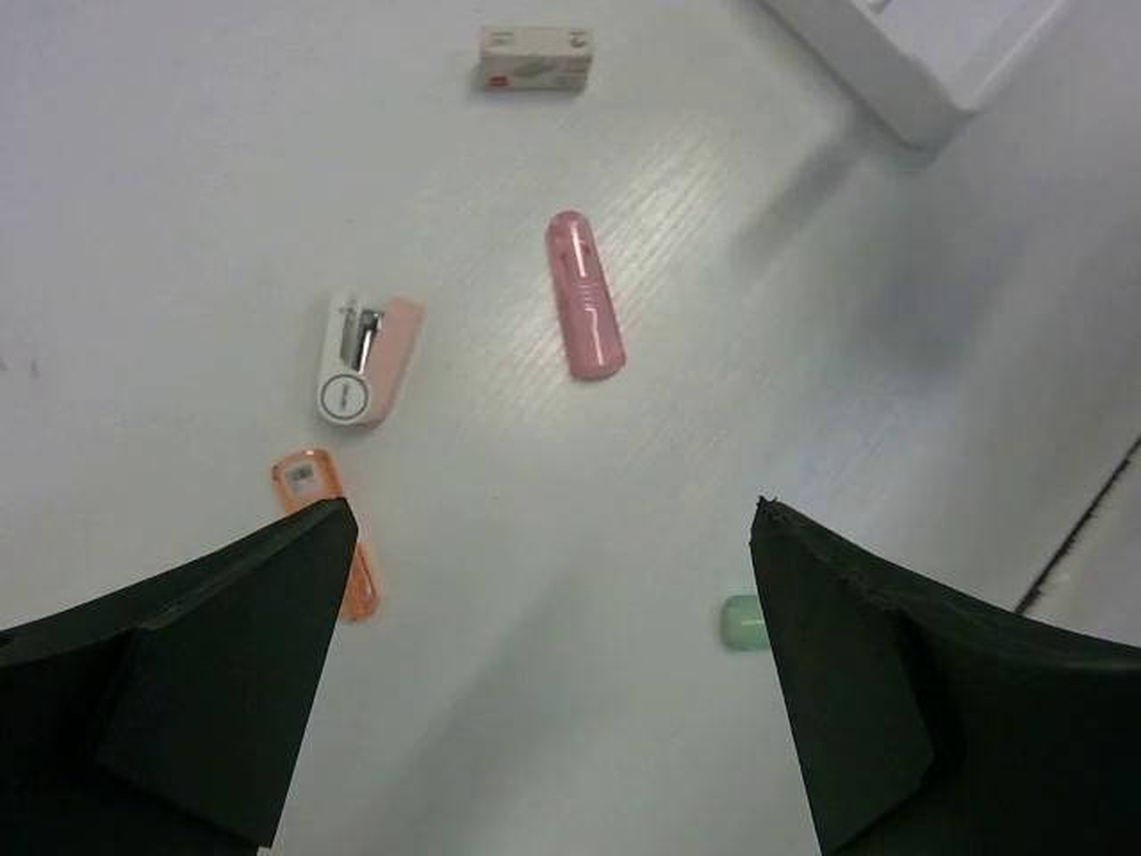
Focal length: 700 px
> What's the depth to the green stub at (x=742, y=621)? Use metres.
approximately 0.353 m
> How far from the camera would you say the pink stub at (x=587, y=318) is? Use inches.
approximately 13.7 in
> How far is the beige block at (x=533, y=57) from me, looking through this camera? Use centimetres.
approximately 33.6 cm
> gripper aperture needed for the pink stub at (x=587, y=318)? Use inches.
approximately 1.1 in
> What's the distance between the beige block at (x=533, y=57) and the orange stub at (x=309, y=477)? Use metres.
approximately 0.228 m
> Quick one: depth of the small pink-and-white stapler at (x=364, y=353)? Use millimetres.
approximately 325 mm
